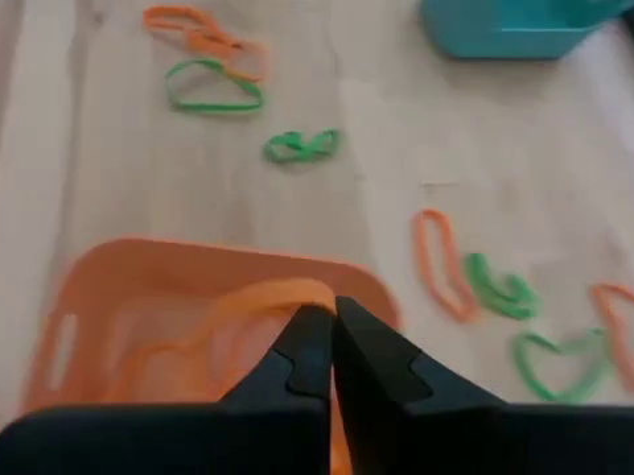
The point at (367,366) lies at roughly 0.072 metres from the camera.
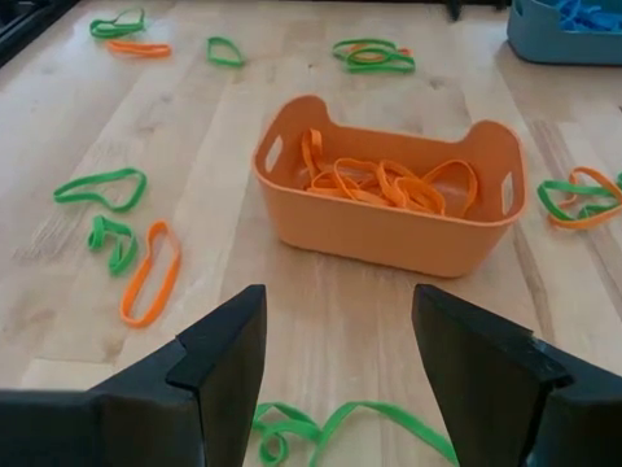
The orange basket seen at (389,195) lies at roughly 0.276 metres from the camera.
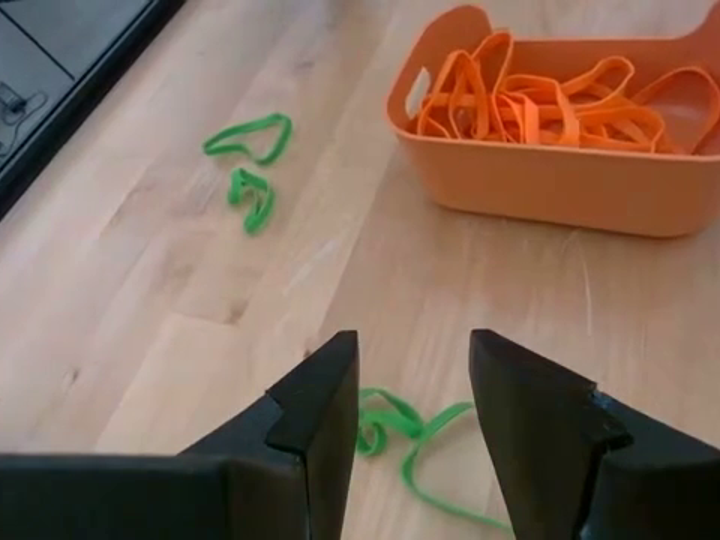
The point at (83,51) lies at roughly 2.687 metres from the camera.
